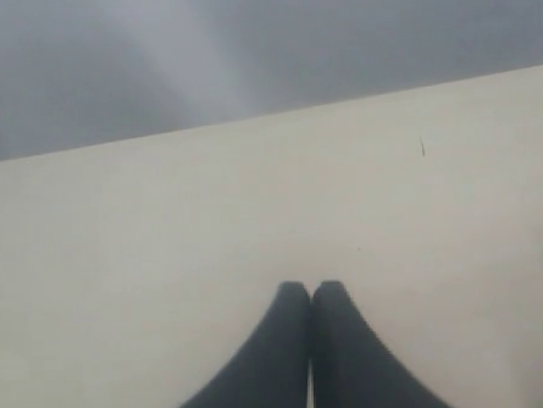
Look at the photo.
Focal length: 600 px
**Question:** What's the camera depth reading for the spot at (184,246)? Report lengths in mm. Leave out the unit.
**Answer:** 475

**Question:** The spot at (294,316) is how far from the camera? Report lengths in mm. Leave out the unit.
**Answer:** 99

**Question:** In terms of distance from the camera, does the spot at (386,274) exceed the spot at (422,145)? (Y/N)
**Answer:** N

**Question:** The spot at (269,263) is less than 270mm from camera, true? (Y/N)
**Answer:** N

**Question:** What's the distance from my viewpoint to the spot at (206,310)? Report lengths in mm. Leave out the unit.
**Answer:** 435

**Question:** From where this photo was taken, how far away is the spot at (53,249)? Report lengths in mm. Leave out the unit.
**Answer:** 488

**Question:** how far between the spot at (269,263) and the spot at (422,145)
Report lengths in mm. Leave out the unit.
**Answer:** 170

